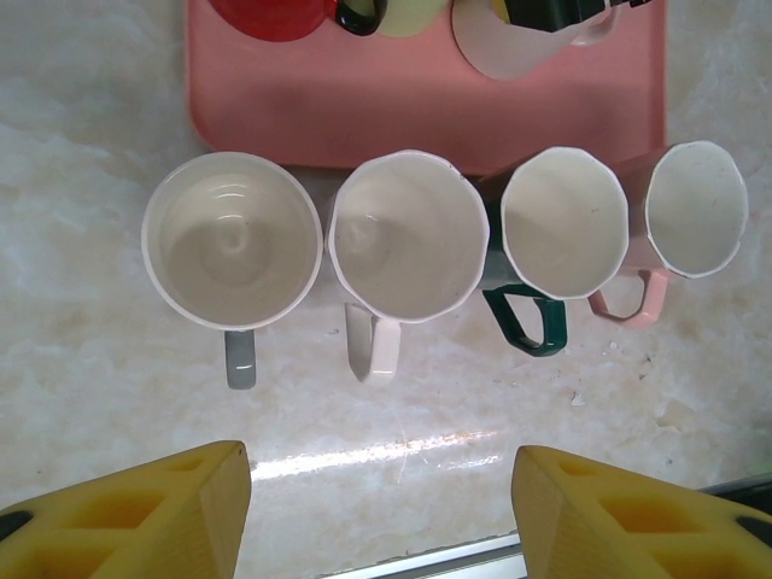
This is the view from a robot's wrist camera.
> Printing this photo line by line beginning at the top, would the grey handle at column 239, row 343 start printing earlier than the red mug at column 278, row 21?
No.
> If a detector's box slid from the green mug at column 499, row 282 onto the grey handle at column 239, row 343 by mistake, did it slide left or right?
Left.
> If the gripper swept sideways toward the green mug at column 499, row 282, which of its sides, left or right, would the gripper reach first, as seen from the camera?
Left.
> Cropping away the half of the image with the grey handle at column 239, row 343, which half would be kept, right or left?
Right.
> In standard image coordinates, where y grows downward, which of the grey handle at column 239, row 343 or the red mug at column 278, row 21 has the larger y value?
The grey handle.
